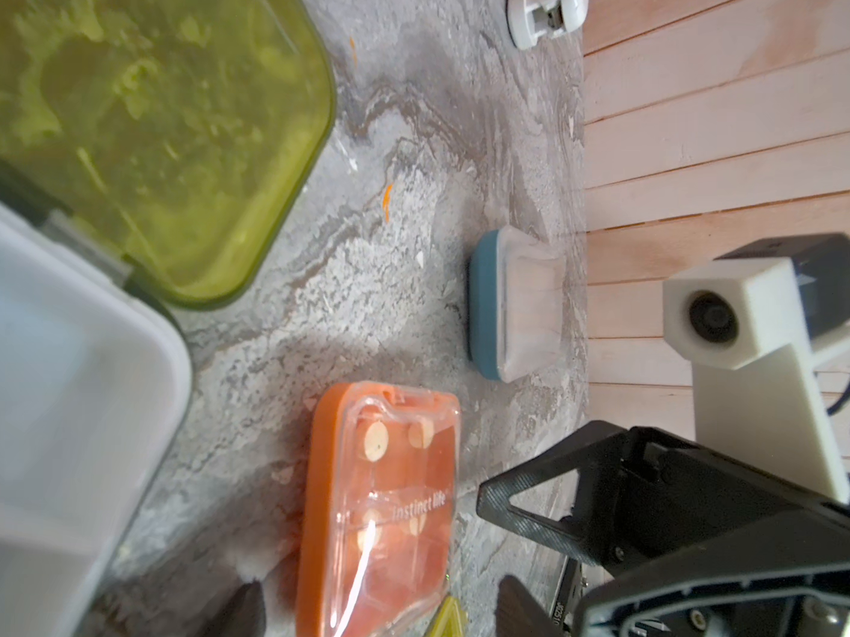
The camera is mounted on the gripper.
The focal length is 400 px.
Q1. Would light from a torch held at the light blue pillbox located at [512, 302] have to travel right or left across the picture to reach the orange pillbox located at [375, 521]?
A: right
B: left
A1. B: left

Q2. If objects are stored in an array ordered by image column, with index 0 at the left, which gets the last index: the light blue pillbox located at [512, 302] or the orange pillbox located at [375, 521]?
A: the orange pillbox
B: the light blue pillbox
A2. B: the light blue pillbox

